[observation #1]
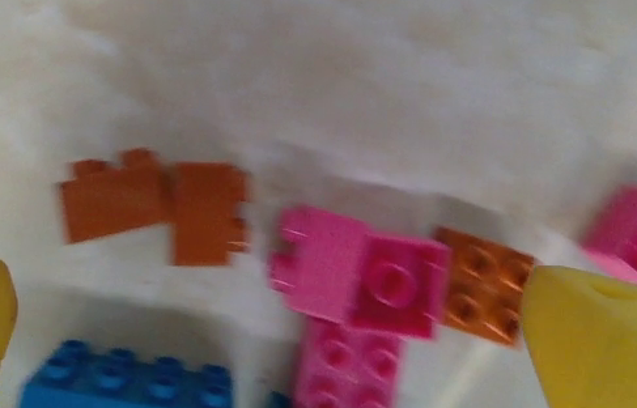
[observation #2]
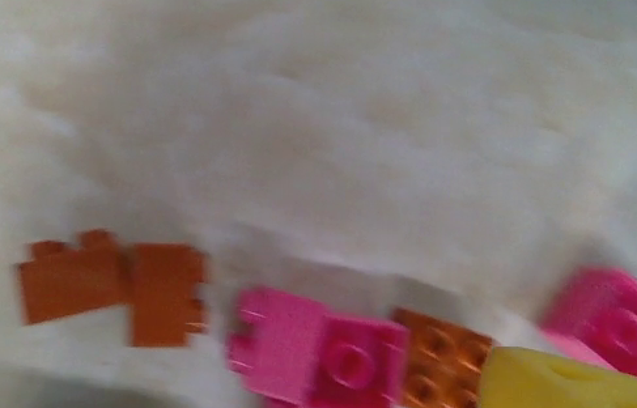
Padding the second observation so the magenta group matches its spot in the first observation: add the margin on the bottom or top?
bottom
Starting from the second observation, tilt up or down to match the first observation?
down
